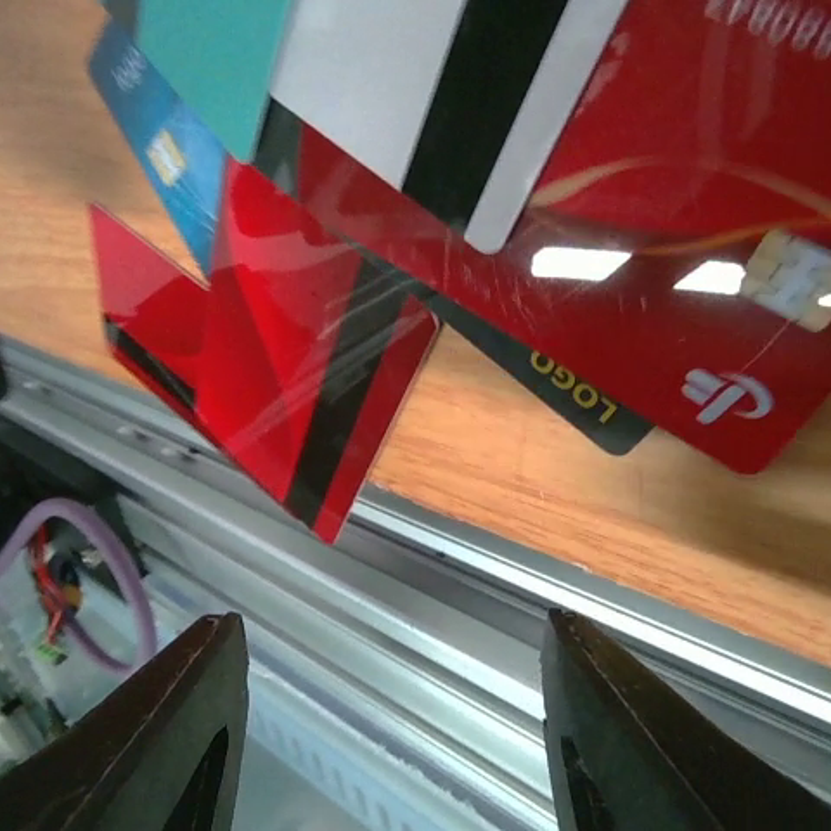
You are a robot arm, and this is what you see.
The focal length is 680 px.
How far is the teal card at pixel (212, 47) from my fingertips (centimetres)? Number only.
10.2
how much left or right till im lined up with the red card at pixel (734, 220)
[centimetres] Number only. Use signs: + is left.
-3.8
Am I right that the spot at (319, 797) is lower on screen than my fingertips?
yes
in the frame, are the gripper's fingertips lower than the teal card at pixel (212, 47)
yes
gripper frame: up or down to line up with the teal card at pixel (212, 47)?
up
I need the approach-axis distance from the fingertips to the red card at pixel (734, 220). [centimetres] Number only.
0.7
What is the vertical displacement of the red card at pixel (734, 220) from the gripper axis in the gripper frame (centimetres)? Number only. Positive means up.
5.8
